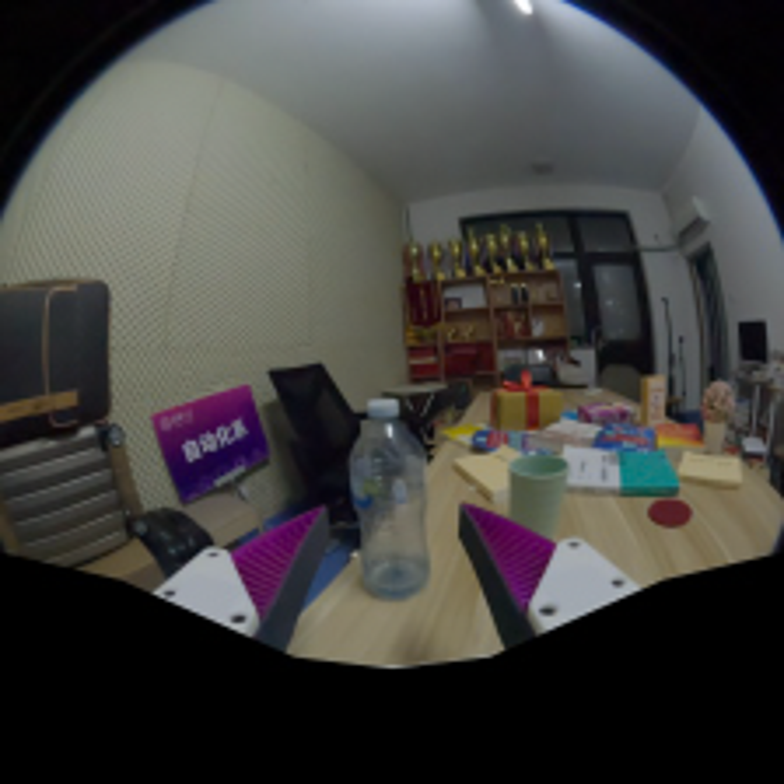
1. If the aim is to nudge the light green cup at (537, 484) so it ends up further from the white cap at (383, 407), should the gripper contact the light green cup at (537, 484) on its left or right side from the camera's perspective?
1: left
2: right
1
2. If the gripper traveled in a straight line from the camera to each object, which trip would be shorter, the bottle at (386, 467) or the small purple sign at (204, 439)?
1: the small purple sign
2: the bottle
2
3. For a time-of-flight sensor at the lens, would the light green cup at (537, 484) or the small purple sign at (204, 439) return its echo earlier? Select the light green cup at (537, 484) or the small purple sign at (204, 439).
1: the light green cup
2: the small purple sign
1
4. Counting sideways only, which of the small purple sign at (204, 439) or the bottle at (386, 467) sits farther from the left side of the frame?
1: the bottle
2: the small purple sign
1
